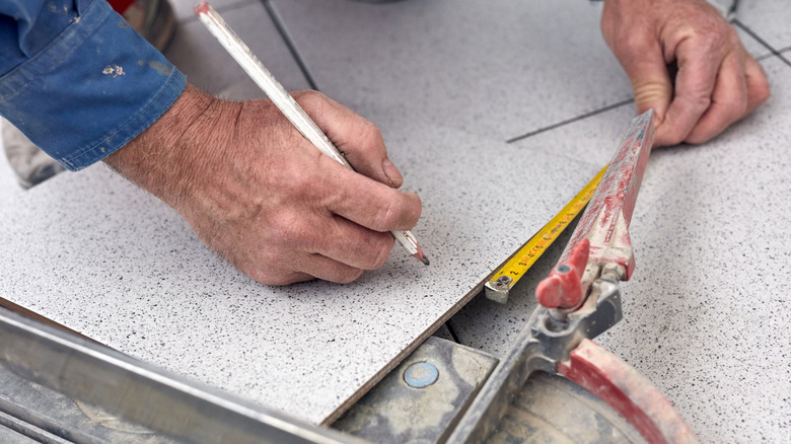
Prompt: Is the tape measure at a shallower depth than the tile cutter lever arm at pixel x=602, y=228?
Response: nope

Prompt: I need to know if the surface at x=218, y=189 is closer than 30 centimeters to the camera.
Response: nope

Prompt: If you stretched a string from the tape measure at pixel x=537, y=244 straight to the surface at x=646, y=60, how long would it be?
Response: 17.7 centimeters

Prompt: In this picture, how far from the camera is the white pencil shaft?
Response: 46.9 centimeters

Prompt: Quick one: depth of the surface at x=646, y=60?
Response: 64.5 centimeters

